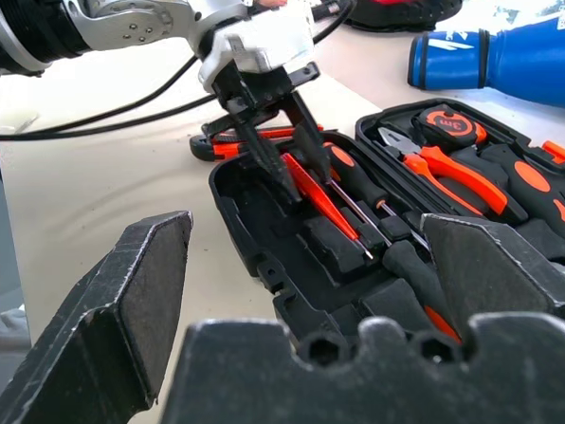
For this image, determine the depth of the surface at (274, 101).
24.9 centimeters.
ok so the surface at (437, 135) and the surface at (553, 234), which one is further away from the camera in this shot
The surface at (437, 135), I'd say.
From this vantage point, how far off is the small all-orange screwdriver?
Maybe 27.7 centimeters.
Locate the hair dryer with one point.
The camera can't see the hair dryer from here.
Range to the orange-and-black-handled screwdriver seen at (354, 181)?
I'd estimate 29.2 centimeters.
